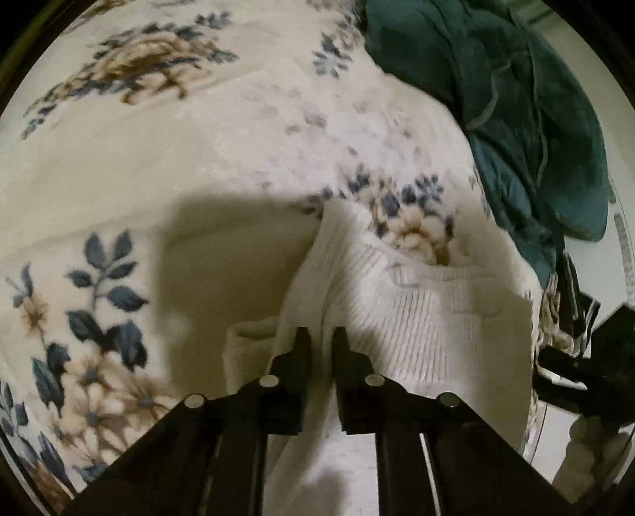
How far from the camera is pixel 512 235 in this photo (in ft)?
1.05

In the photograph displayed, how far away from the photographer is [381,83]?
0.24 meters

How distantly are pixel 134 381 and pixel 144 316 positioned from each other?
0.129 ft

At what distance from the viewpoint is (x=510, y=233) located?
0.32m

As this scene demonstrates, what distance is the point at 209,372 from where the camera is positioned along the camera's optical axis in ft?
0.40

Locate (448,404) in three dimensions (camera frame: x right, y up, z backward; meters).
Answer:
(0.042, -0.043, -0.062)

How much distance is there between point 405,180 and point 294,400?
0.22m

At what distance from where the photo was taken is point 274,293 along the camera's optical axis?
147mm

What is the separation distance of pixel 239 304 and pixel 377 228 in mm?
122

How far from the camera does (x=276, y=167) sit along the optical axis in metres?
0.16

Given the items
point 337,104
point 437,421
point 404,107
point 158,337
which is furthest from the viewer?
point 404,107

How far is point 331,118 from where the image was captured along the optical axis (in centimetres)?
19.5

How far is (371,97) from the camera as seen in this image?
0.23 m

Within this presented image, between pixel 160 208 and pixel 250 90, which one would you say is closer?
pixel 160 208

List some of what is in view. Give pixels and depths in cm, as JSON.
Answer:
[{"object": "floral bedspread", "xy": [159, 166], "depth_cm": 12.4}]

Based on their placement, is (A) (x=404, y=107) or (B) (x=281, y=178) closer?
(B) (x=281, y=178)

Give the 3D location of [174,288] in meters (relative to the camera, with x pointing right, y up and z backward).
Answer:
(-0.080, -0.010, -0.120)

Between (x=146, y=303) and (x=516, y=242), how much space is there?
504mm
